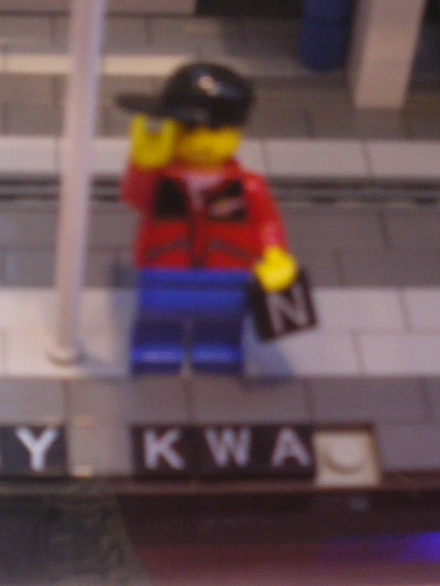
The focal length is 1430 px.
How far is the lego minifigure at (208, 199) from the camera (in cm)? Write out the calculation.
Edges: (198, 61), (216, 373)
Physical size ≈ 3.9 cm
Size in the image = √((216 − 198)² + (373 − 61)²) = 313 px
Distance = focal length × physical size ÷ size in the image = 1430 × 3.9 ÷ 313 = 17.8 cm
